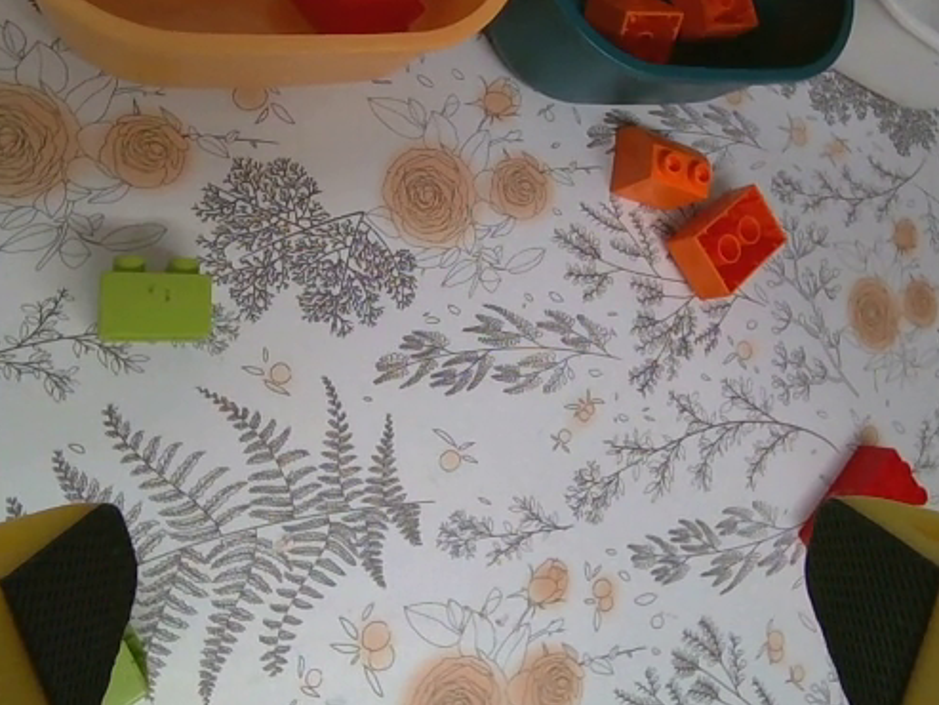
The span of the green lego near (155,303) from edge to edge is 2.1 centimetres.
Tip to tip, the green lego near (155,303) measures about 3.2 centimetres.
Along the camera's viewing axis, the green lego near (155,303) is 22.0 centimetres out.
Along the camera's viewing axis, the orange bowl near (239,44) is 20.6 centimetres out.
